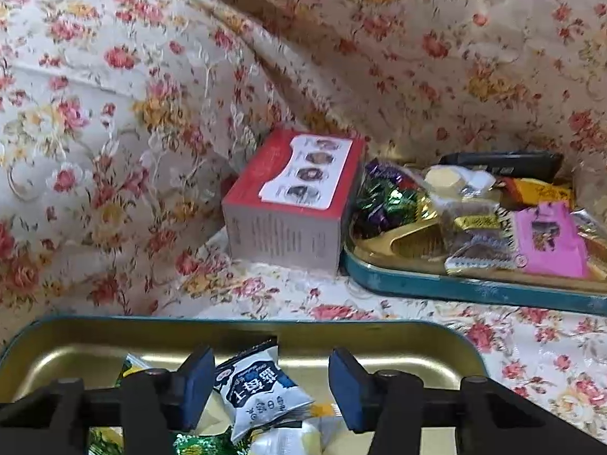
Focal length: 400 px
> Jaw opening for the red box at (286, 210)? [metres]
0.100 metres
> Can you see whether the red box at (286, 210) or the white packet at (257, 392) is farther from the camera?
The red box
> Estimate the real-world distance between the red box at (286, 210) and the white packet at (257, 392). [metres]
0.149 metres
